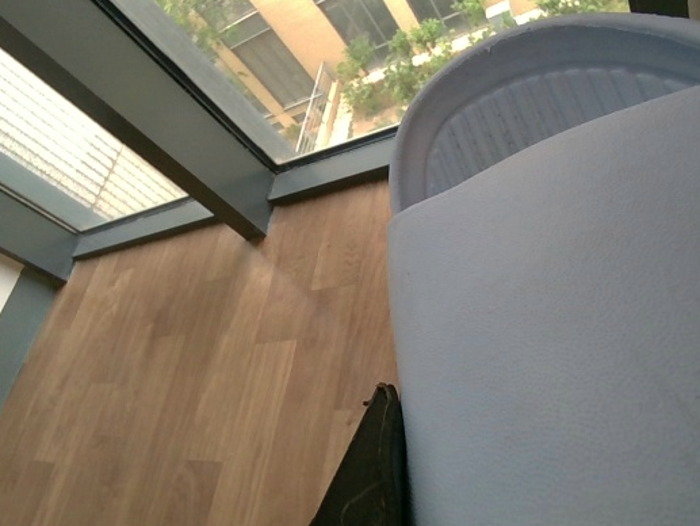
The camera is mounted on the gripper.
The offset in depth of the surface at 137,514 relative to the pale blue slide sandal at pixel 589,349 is 89.8 centimetres.
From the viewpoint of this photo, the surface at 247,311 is 110.9 centimetres away.
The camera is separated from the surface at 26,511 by 117.2 centimetres.
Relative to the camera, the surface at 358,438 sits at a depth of 7.8 centimetres.
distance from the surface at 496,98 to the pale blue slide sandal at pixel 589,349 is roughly 7.6 centimetres
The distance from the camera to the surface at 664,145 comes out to 8.2 centimetres.
